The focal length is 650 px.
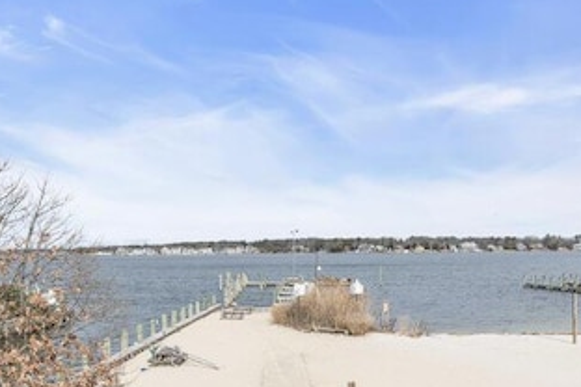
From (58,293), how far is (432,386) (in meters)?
15.5

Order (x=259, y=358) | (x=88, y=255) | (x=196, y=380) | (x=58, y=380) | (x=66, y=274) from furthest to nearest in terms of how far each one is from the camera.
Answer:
(x=259, y=358) > (x=196, y=380) > (x=88, y=255) > (x=66, y=274) > (x=58, y=380)

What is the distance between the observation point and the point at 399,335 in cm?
3334

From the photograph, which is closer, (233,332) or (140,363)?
(140,363)

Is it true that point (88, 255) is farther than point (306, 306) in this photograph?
No

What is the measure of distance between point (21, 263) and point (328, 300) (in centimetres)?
2899

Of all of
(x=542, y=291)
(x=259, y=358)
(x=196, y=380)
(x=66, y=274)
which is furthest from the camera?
(x=542, y=291)

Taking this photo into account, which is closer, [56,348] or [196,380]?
[56,348]

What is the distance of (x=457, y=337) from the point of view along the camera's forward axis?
33083 mm

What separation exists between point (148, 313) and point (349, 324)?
2497 cm

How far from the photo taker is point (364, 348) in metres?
28.5

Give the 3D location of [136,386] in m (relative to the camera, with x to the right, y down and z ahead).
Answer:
(-4.88, 6.13, 20.04)

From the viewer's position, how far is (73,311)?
7356 millimetres

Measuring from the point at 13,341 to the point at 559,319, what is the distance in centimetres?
4787

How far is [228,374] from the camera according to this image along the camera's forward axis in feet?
72.4

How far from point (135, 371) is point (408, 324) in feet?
65.0

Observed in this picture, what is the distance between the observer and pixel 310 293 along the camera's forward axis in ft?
123

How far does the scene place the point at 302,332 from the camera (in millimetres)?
34092

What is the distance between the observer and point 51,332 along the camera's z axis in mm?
6940

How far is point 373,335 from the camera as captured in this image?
1294 inches

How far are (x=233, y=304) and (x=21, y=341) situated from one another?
44075 millimetres

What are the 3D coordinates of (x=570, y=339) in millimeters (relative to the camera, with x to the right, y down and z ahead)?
(13236, 7012, 31040)

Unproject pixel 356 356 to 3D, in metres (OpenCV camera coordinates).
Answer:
(2.70, 6.76, 26.50)
